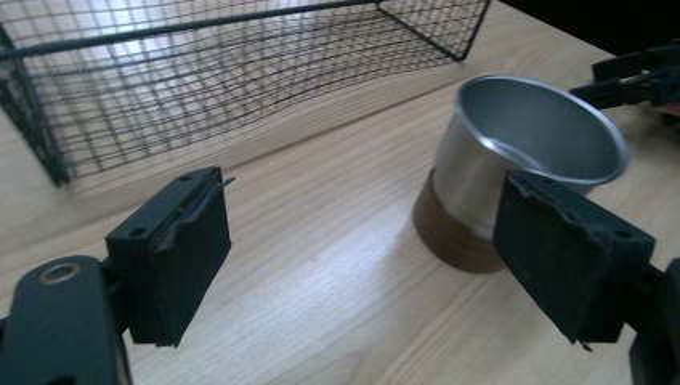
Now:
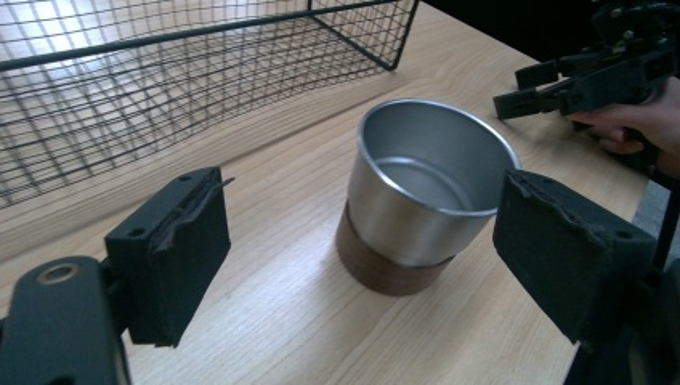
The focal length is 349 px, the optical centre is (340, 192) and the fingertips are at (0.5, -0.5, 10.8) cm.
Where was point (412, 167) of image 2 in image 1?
[497, 146]
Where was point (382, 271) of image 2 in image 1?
[465, 245]
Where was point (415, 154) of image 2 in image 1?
[499, 134]
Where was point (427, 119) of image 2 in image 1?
[517, 98]
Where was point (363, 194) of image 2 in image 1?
[456, 163]
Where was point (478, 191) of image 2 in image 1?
[564, 172]
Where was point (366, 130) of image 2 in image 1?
[463, 101]
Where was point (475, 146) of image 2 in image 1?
[568, 127]
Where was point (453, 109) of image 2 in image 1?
[546, 88]
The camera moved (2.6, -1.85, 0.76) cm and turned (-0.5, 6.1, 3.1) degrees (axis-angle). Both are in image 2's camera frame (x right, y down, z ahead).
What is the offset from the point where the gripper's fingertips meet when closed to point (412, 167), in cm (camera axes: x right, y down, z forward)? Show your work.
Match in image 1: (497, 146)
Lens distortion: small
With the camera's turn undone = (497, 146) rotated by (0.5, -6.1, -3.1) degrees = (452, 138)
Shift in x = 452 − 412 = 40 px
Pixels from centre = 452 − 340 = 112 px
Depth = (focal length × move right − pixels from centre × move ahead) / shift = (349 × 2.6 − 112 × 0.76) / 40 = (907.4 − 85.12) / 40 = 822.28 / 40 = 20.6 cm
Right of the camera = (x − centre x) × depth / focal length = (412 − 340) × 20.6 / 349 = 4.2 cm
Down from the camera = (y − centre y) × depth / focal length = (167 − 192) × 20.6 / 349 = -1.5 cm
Offset = (right, down, depth) − fingertips = (4.2, -1.5, 20.6) − (0.5, -0.5, 10.8) = (3.7, -1.0, 9.8) cm
Is that point where the fingertips would close? no
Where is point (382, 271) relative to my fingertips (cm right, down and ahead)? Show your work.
Match in image 1: (465, 245)
Lens distortion: small
With the camera's turn undone = (465, 245) rotated by (0.5, -6.1, -3.1) degrees = (427, 235)
Shift in x = 427 − 382 = 45 px
Pixels from centre = 427 − 340 = 87 px
Depth = (focal length × move right − pixels from centre × move ahead) / shift = (349 × 2.6 − 87 × 0.76) / 45 = (907.4 − 66.12) / 45 = 841.28 / 45 = 18.7 cm
Right of the camera = (x − centre x) × depth / focal length = (382 − 340) × 18.7 / 349 = 2.3 cm
Down from the camera = (y − centre y) × depth / focal length = (271 − 192) × 18.7 / 349 = 4.2 cm
Offset = (right, down, depth) − fingertips = (2.3, 4.2, 18.7) − (0.5, -0.5, 10.8) = (1.8, 4.7, 7.9) cm
Is that point where the fingertips would close? no
